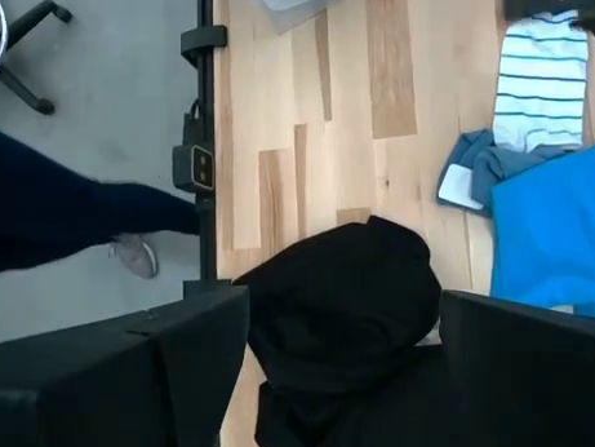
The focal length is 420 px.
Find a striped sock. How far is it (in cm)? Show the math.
Position in the image: (541, 84)
Opposite edges: (499, 77), (585, 84)
Size in the image = √((585 − 499)² + (84 − 77)²) = 86 px
True size ≈ 8.1 cm
Depth = focal length × true size ÷ size in the image = 420 × 8.1 ÷ 86 = 39.6 cm
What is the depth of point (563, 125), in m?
0.41
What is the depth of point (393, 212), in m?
0.45
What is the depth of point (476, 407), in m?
0.10
